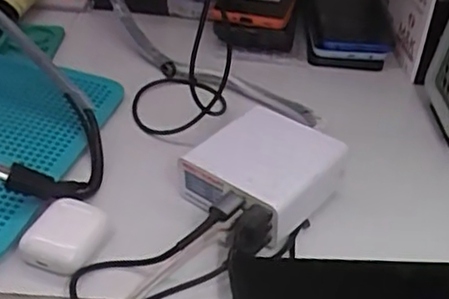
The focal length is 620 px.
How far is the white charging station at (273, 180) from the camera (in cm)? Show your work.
Edges: (205, 140), (322, 205)
True span ≈ 9.5 cm
Span in pixels = √((322 − 205)² + (205 − 140)²) = 134 px
Depth = focal length × true span ÷ span in pixels = 620 × 9.5 ÷ 134 = 44.0 cm
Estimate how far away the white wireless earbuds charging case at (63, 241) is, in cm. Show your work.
Edges: (94, 205), (37, 267)
True span ≈ 5.3 cm
Span in pixels = √((94 − 37)² + (267 − 205)²) = 84 px
Depth = focal length × true span ÷ span in pixels = 620 × 5.3 ÷ 84 = 39.1 cm
